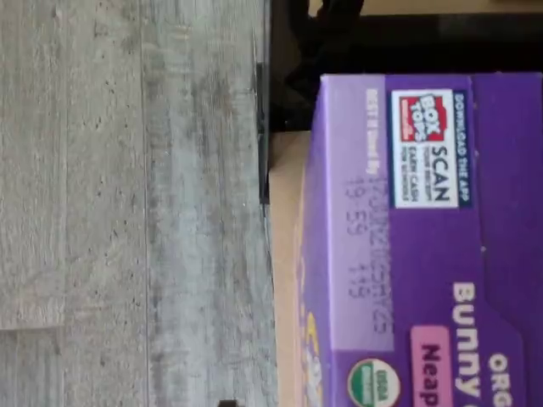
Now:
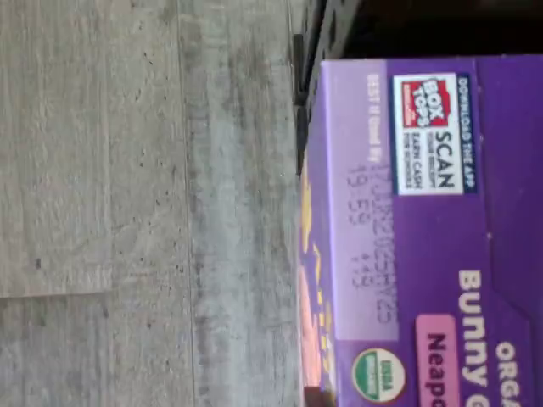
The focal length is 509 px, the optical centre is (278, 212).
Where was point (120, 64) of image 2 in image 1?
[80, 93]
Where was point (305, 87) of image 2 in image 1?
[266, 116]
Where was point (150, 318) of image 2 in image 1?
[104, 355]
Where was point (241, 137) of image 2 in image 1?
[203, 166]
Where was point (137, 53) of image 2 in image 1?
[98, 82]
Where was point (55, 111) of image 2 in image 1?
[12, 139]
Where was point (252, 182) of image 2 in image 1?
[214, 212]
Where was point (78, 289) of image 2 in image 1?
[29, 324]
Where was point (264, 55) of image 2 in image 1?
[228, 84]
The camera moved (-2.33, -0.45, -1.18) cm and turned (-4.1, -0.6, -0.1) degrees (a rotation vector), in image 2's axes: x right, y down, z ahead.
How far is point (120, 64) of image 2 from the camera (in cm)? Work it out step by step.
Same point in image 1: (80, 93)
Lens distortion: small
Corrected for the turn = (80, 93) rotated by (4.1, 0.6, 0.1) degrees = (83, 54)
Shift in x = 83 - 120 = -37 px
Pixels from centre = 83 - 278 = -195 px
Depth = (focal length · move right - pixels from centre · move ahead) / shift = (509 · (-2.33) - (-195) · (-1.18)) / (-37) = (-1185.97 - 230.1) / (-37) = -1416.07 / (-37) = 38.3 cm
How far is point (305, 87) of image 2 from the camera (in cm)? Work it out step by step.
Same point in image 1: (266, 116)
Lens distortion: small
Corrected for the turn = (266, 116) rotated by (4.1, 0.6, 0.1) degrees = (271, 78)
Shift in x = 271 - 305 = -34 px
Pixels from centre = 271 - 278 = -7 px
Depth = (focal length · move right - pixels from centre · move ahead) / shift = (509 · (-2.33) - (-7) · (-1.18)) / (-34) = (-1185.97 - 8.26) / (-34) = -1194.23 / (-34) = 35.1 cm
